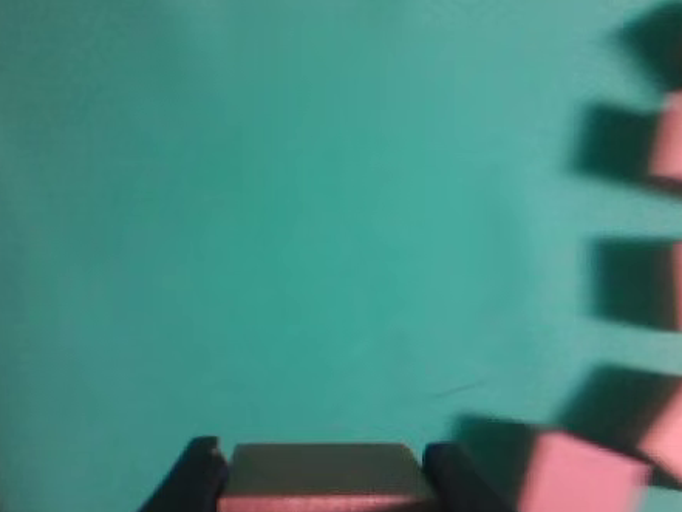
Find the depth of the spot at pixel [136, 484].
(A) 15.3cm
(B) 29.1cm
B
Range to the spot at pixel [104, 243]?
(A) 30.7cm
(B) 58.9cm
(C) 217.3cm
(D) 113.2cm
A
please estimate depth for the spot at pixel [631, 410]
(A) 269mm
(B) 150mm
A
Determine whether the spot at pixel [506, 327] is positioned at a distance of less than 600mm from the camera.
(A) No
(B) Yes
B
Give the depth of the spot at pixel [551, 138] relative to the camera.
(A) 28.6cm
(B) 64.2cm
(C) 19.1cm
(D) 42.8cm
A
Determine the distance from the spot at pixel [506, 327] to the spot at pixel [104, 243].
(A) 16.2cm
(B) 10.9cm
A
